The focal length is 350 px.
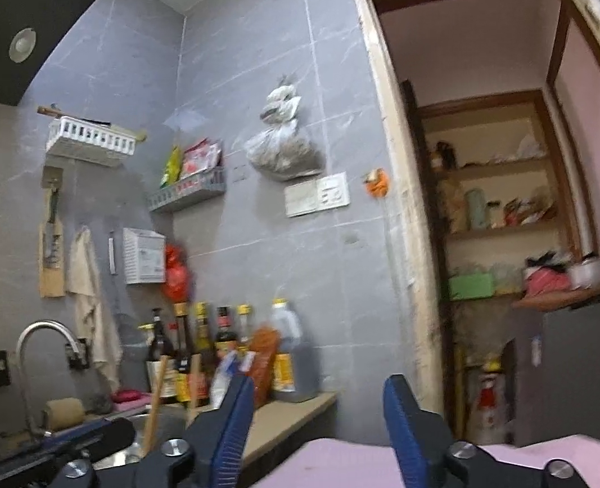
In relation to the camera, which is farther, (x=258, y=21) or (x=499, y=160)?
(x=499, y=160)

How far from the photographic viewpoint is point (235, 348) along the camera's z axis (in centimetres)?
90.1

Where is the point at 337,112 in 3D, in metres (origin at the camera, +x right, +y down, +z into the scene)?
(0.098, -0.359, 0.886)

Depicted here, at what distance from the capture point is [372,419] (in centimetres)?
75.9

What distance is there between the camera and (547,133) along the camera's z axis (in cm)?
159.3

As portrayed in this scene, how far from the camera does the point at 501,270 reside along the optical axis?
1.75 m

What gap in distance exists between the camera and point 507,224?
1755mm

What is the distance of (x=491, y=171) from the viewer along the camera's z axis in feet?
6.09

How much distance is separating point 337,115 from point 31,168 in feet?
2.73

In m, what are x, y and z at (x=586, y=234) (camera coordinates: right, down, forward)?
(1.548, -0.115, 1.409)

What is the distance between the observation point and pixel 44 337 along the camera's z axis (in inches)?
26.10

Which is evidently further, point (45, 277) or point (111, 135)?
point (111, 135)

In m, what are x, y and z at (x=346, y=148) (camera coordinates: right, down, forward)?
(0.117, -0.247, 0.865)

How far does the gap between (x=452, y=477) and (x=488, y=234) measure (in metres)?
2.09

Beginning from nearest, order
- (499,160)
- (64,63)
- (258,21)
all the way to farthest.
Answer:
(64,63) < (258,21) < (499,160)

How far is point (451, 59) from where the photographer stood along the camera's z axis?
5.883 ft

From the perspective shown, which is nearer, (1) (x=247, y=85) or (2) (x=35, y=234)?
(2) (x=35, y=234)

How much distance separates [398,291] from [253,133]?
626mm

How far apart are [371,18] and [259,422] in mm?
1128

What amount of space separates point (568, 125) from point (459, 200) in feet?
2.77

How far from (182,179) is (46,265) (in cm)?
46.4

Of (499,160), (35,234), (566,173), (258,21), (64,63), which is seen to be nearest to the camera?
(35,234)

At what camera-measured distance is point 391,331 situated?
76.7 centimetres
